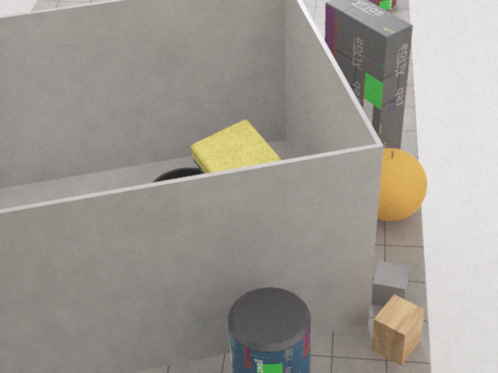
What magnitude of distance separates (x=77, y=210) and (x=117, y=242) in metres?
0.047

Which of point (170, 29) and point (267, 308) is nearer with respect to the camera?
point (267, 308)

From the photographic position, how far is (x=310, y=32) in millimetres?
814

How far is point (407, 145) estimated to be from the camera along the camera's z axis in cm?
101.0

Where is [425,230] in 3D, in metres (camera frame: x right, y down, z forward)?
(0.440, 0.110, 2.094)

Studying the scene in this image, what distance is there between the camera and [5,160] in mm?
951

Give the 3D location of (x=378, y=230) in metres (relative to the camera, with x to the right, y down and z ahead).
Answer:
(0.140, 0.047, 0.903)

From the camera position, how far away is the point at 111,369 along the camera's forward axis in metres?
0.765

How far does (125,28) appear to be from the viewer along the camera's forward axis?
2.878 ft

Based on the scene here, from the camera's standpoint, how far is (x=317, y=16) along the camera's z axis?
1.247 meters

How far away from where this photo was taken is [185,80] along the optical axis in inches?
36.83

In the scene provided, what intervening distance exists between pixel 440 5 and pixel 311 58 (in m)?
2.242

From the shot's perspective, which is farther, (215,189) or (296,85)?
(296,85)

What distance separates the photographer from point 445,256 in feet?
6.646

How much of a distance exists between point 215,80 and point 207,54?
0.036 metres

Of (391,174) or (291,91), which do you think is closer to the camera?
(391,174)

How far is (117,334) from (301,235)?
0.608ft
